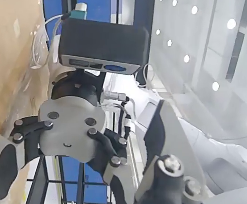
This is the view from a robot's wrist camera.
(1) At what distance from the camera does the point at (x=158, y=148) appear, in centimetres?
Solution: The camera is 10.5 cm from the point at (x=158, y=148).
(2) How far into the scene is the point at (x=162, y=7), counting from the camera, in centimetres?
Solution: About 607.3 cm.
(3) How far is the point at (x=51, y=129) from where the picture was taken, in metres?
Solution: Estimated at 0.201 m.
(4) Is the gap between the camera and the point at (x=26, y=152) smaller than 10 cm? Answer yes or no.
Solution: no
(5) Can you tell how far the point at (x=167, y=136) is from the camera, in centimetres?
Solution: 10.6 cm or so.
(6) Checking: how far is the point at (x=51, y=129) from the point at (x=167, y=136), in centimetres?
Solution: That's roughly 12.9 cm.
